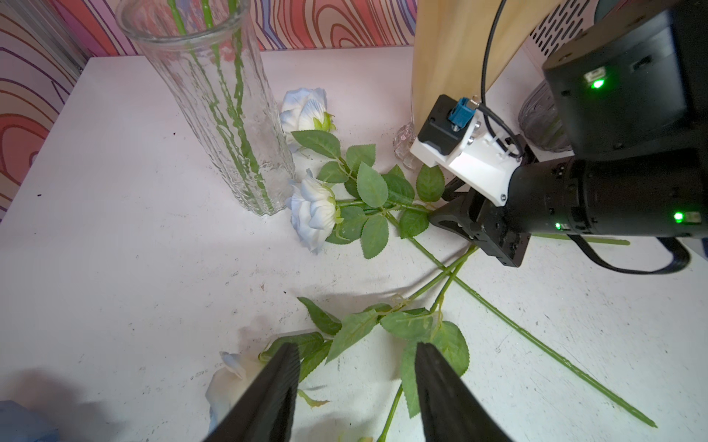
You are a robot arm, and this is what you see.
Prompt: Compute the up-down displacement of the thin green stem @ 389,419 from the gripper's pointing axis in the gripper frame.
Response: Should be 16.1 cm down.

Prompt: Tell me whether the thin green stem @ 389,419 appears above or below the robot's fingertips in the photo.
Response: The thin green stem @ 389,419 appears below the robot's fingertips in the photo.

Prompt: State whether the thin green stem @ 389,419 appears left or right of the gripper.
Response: My answer: right.

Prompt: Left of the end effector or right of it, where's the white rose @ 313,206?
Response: Left, I think.

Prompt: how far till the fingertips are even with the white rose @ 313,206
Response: Roughly 15.6 cm.

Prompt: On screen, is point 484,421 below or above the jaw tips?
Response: In the picture, point 484,421 is below the jaw tips.

